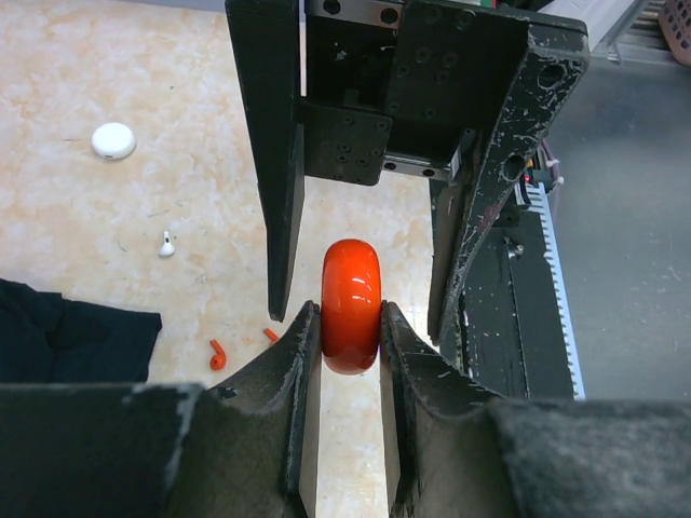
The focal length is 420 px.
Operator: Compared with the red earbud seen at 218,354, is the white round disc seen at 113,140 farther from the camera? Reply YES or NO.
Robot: YES
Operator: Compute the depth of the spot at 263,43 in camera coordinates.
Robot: 133 mm
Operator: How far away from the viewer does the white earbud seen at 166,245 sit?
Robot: 470 mm
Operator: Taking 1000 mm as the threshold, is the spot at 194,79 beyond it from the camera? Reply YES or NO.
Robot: NO
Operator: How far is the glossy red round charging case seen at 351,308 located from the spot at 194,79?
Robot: 576 mm
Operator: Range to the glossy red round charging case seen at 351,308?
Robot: 132 mm
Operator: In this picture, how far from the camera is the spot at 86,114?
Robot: 544 mm
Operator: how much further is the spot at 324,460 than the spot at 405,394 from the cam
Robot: 318 mm
